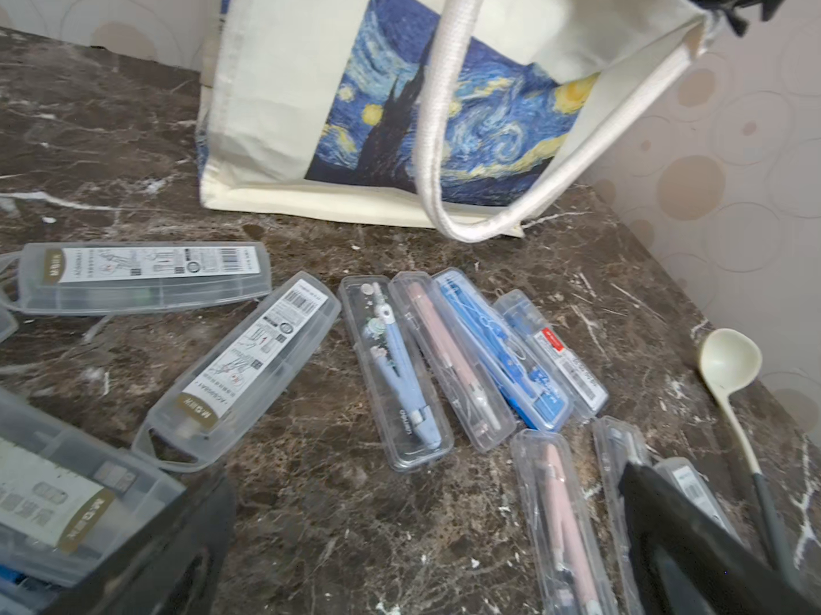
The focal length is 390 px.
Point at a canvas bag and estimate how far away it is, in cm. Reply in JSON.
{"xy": [356, 116], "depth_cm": 25.8}
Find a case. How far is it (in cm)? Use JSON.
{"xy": [225, 392], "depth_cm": 21.0}
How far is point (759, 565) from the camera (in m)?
0.064
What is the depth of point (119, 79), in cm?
35.5
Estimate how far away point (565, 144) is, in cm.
36.1
